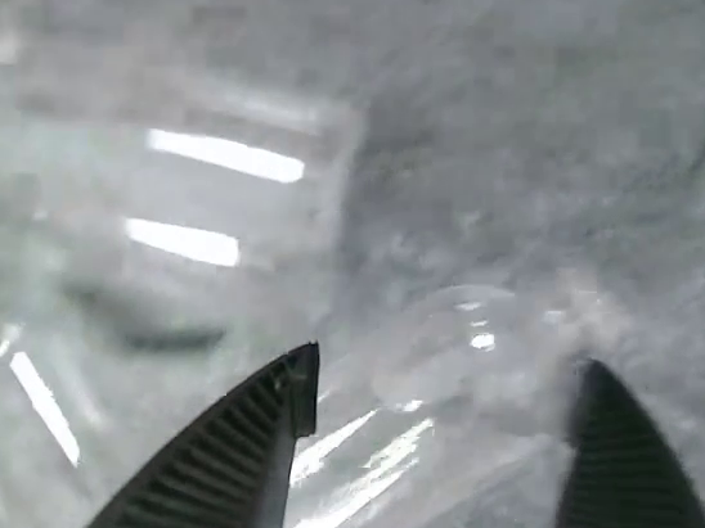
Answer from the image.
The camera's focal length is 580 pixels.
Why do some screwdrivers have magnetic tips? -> The magnetic tip holds steel screws in place so they don't fall off while being driven.
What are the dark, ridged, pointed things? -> Gripper fingers
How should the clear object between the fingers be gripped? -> Gently, without squeezing hard
What is the true 3D distance from the spot @ (x=441, y=356) to the spot at (x=64, y=41)? -> about 11.2 centimeters
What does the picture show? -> Two black ridged gripper fingers reach toward a shiny transparent object on a mottled grey surface, with another clear, glossy item on the left.
Range to the spot at (x=328, y=30)? -> about 12.2 centimeters
So how far away from us is the spot @ (x=441, y=356) in this picture? -> about 15.0 centimeters
